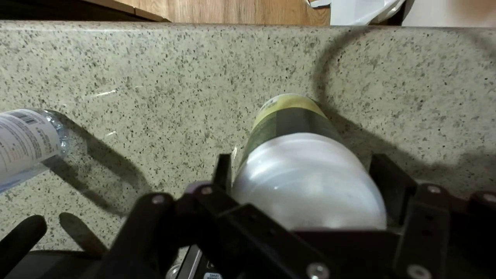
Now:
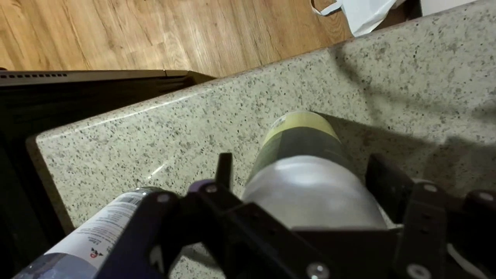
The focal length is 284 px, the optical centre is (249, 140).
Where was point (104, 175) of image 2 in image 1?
[7, 86]
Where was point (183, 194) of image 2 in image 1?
[88, 129]
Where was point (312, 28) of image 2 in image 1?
[297, 16]
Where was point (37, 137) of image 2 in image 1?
out of view
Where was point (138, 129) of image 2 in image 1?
[55, 48]
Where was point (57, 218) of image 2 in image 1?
out of view
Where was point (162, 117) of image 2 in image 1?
[84, 43]
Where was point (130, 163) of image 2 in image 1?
[39, 81]
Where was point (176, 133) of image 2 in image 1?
[94, 64]
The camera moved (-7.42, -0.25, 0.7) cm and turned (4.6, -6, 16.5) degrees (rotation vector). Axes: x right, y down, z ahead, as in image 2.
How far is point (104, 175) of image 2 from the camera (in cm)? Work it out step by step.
In image 1: (7, 86)
Lens distortion: small
Without the rotation = (7, 86) rotated by (-4.6, 6, -16.5) degrees = (53, 173)
Disparity in x = 53 - 104 = -51 px
Pixels from centre = 53 - 249 = -196 px
Depth = (focal length · move right - pixels from centre · move ahead) / disparity = (284 · (-7.42) - (-196) · 0.7) / (-51) = (-2107.28 - (-137.2)) / (-51) = -1970.08 / (-51) = 38.6 cm
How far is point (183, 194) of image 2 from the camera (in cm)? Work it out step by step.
In image 1: (88, 129)
Lens distortion: small
Without the rotation = (88, 129) rotated by (-4.6, 6, -16.5) degrees = (130, 192)
Disparity in x = 130 - 183 = -53 px
Pixels from centre = 130 - 249 = -119 px
Depth = (focal length · move right - pixels from centre · move ahead) / disparity = (284 · (-7.42) - (-119) · 0.7) / (-53) = (-2107.28 - (-83.3)) / (-53) = -2023.98 / (-53) = 38.2 cm
